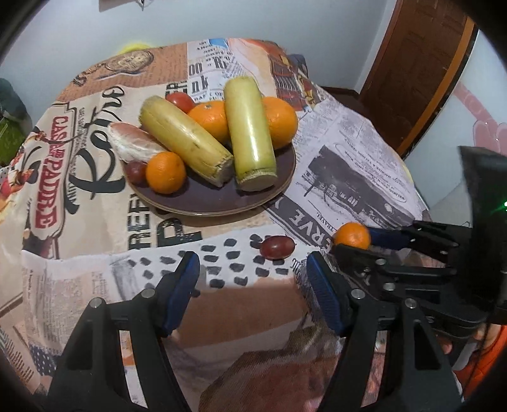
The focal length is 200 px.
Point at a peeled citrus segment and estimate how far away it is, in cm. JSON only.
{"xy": [135, 144], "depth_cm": 15.4}
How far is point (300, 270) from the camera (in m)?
0.154
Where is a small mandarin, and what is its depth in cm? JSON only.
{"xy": [352, 239], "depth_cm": 15.1}
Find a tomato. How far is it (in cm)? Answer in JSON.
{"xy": [179, 101], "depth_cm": 19.5}
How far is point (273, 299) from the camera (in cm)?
13.5
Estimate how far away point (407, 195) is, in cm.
22.9
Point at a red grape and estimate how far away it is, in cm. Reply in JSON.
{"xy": [276, 247], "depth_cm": 14.9}
